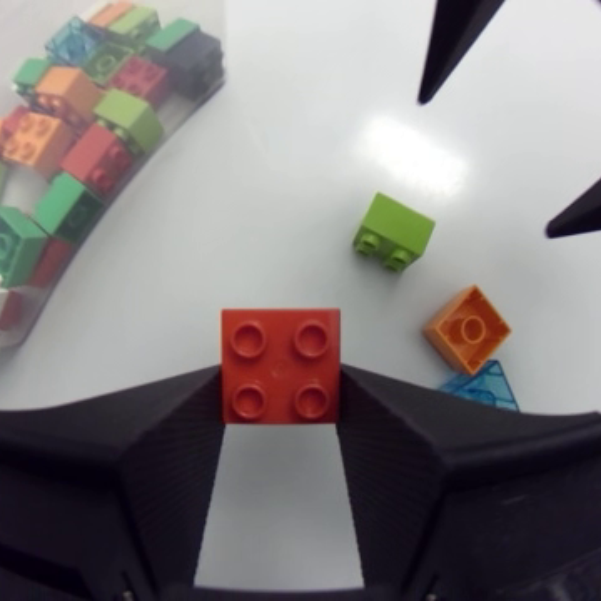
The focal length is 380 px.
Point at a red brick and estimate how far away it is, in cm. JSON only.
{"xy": [281, 364], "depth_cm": 9.4}
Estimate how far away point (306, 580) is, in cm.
15.9
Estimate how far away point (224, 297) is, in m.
0.194
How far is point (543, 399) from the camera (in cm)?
17.3
